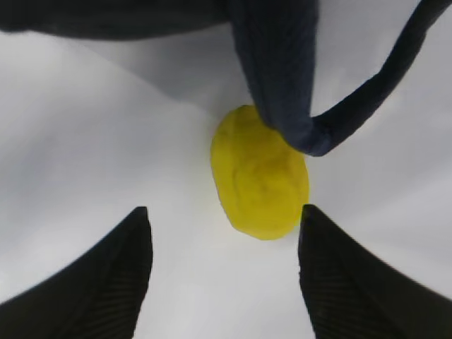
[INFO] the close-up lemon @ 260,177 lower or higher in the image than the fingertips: higher
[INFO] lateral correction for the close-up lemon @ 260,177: right
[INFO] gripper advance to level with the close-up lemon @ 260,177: 2.2 inches
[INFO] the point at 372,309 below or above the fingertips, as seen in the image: below
